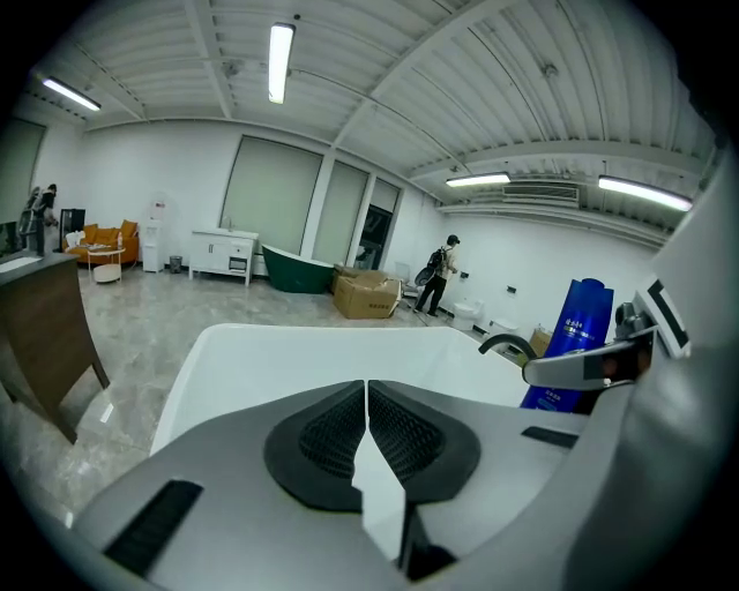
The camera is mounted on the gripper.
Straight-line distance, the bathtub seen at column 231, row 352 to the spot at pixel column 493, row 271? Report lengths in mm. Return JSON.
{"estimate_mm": 3987}
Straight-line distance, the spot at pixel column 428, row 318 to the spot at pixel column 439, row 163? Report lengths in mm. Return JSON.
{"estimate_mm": 2866}
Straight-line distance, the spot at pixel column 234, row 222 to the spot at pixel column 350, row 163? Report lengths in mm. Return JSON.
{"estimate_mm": 2342}
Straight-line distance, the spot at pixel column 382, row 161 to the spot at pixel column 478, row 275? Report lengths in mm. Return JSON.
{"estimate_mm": 3008}
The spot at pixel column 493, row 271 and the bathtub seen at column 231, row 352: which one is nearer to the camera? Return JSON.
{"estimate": "bathtub seen at column 231, row 352"}
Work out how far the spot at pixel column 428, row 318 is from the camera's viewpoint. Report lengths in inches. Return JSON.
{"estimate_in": 129}
